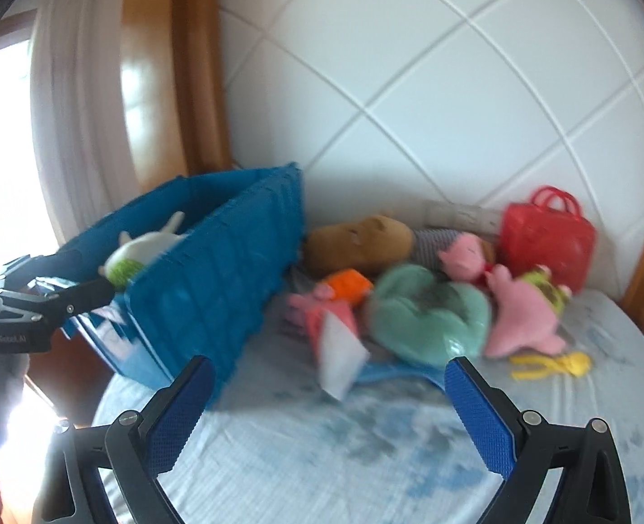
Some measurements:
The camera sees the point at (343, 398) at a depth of seventeen inches.
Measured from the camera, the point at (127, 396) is seventeen inches away.
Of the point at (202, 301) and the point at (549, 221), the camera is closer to the point at (202, 301).
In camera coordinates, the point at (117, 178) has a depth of forty-five inches.
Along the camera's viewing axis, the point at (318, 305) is twenty-two inches out.
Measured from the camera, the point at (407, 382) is eighteen inches away.
